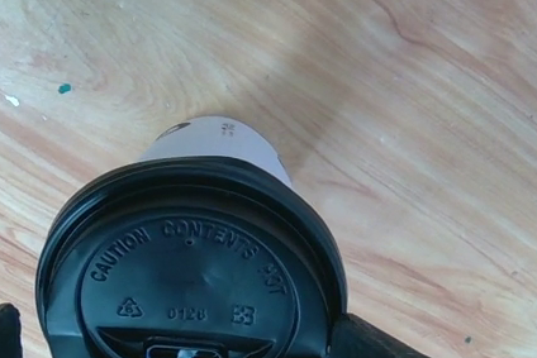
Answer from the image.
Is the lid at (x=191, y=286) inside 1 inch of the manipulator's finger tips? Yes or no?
Yes.
